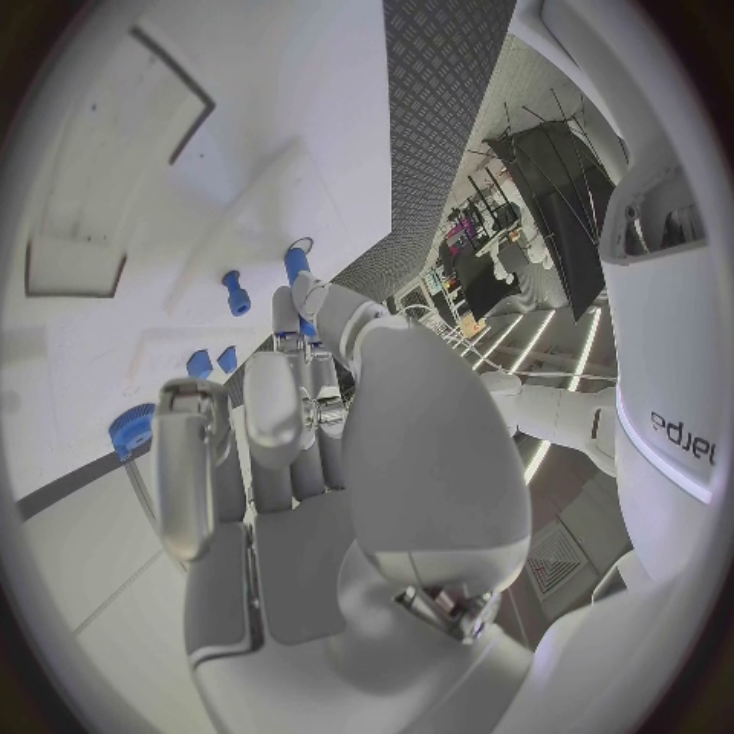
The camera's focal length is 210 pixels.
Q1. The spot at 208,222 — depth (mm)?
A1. 70 mm

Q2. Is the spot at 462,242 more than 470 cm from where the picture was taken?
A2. No

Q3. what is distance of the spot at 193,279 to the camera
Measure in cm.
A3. 8.9 cm

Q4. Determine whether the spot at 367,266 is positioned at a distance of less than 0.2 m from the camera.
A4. No

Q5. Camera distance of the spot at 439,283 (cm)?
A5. 328.9 cm

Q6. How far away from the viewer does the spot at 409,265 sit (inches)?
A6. 17.2 in

